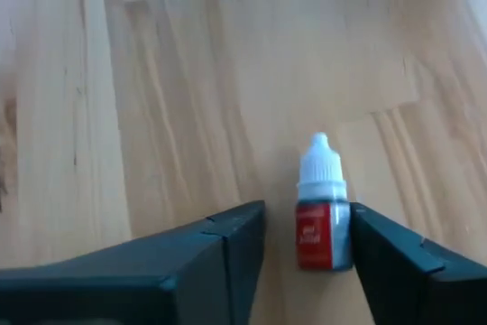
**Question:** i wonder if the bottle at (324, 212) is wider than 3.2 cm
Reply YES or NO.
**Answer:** NO

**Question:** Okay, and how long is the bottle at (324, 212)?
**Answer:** Around 4.7 cm

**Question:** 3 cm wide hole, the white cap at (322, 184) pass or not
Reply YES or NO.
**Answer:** YES

